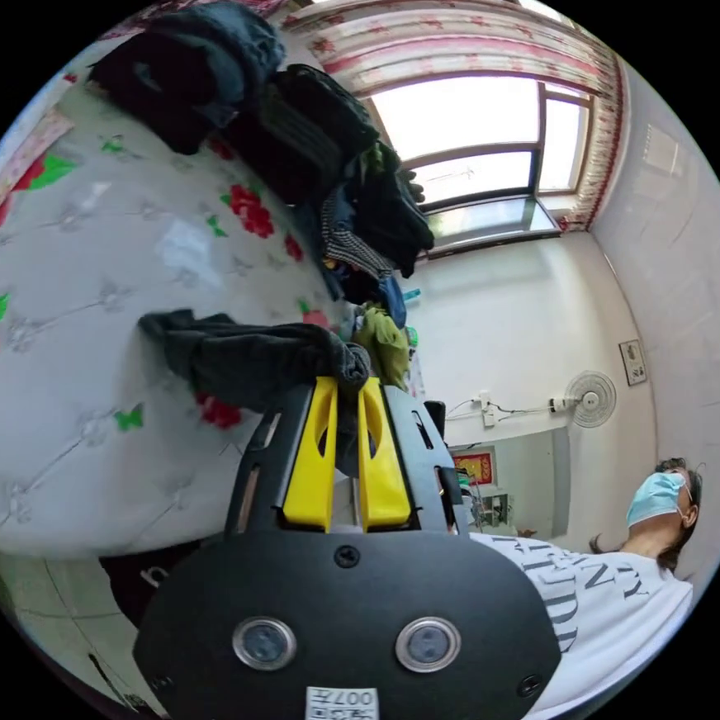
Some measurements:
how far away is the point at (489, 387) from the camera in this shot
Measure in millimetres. 2006 millimetres
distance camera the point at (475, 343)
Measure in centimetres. 211.2 centimetres
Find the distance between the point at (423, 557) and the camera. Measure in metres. 0.042 metres
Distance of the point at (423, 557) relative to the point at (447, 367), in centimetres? 233.7 centimetres
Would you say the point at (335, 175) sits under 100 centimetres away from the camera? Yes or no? Yes
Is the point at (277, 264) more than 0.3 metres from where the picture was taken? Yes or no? Yes
